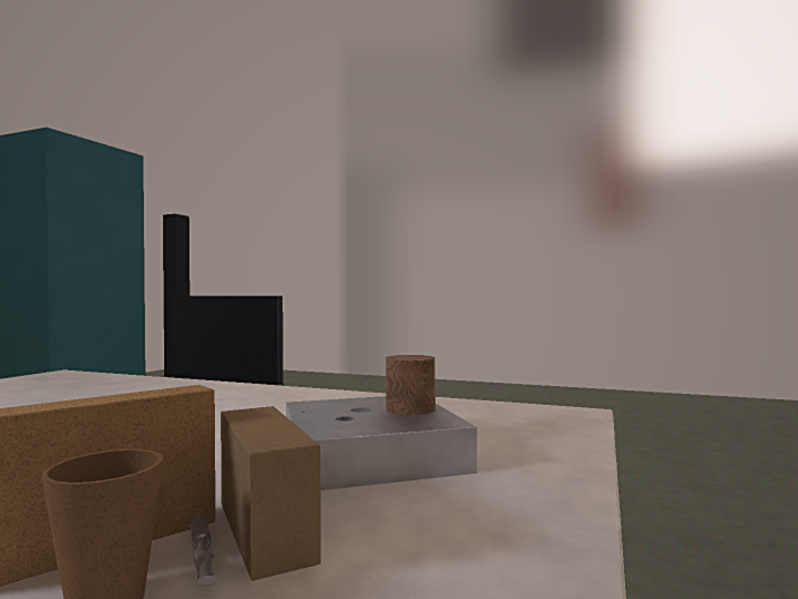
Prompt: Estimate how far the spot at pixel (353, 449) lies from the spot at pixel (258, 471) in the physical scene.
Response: 154 mm.

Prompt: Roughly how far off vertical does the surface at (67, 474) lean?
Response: 7 degrees.

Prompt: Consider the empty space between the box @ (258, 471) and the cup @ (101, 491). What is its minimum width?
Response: 45 mm.

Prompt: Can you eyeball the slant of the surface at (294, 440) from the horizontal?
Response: 0 degrees.

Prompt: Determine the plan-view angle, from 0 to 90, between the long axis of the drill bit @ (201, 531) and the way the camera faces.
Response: 24 degrees.

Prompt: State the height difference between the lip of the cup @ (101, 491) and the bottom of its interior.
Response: 69 mm.

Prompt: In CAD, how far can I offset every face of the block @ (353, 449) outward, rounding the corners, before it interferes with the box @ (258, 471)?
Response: 20 mm.

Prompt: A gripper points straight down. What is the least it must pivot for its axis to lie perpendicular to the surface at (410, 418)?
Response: 2 degrees.

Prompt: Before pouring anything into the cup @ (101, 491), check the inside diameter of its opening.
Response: 52 mm.

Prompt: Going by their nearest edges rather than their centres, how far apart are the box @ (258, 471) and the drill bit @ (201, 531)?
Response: 15 mm.

